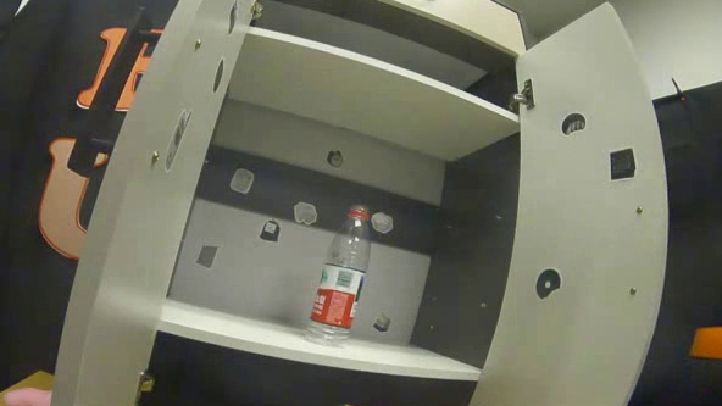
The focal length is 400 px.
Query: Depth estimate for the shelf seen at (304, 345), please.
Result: 48.4 centimeters
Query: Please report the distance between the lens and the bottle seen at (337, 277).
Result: 53.4 centimeters
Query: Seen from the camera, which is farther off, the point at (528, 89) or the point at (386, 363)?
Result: The point at (528, 89)
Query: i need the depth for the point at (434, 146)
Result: 78.8 centimeters
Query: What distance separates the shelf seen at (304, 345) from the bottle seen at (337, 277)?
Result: 11.6 centimeters
